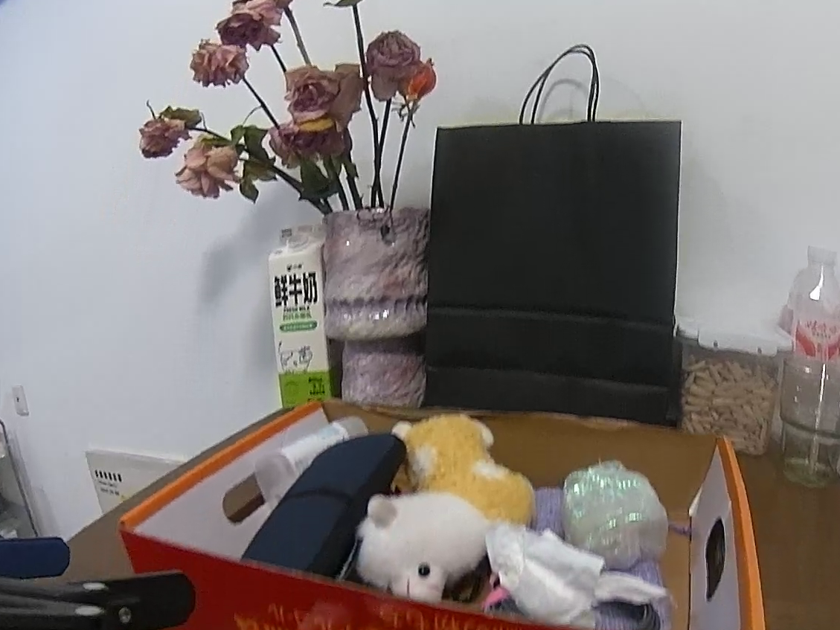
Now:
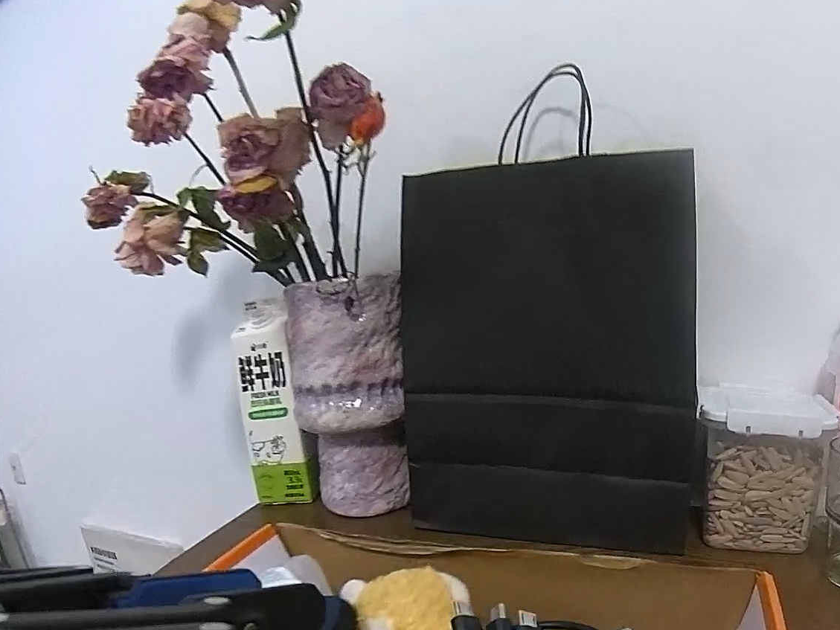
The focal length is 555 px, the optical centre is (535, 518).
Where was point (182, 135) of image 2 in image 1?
[240, 79]
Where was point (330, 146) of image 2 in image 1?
[382, 98]
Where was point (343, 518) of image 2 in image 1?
hidden
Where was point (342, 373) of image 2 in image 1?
[374, 288]
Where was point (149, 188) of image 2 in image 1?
[201, 124]
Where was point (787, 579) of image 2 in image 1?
[748, 470]
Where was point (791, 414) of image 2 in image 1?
[751, 335]
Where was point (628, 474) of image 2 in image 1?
[615, 379]
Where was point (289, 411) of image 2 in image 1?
[318, 324]
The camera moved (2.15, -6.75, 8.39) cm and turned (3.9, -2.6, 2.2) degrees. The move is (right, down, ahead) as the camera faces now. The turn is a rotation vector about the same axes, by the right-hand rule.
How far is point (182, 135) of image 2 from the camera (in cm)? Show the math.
Match in image 1: (240, 79)
Lens distortion: too large to triangulate
Depth ≈ 35.7 cm
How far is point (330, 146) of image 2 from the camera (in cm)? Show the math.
Match in image 1: (382, 98)
Lens distortion: too large to triangulate
Depth ≈ 34.3 cm
